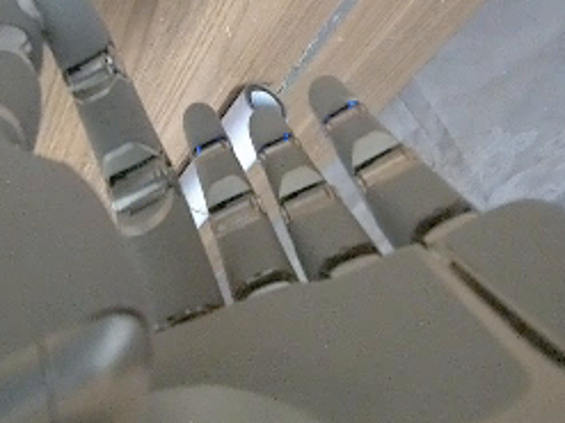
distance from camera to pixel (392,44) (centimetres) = 47.1
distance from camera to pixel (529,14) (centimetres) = 51.7
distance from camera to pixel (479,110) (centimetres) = 56.0
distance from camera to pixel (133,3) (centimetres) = 20.9
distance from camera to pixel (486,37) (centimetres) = 54.1
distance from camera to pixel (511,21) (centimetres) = 52.6
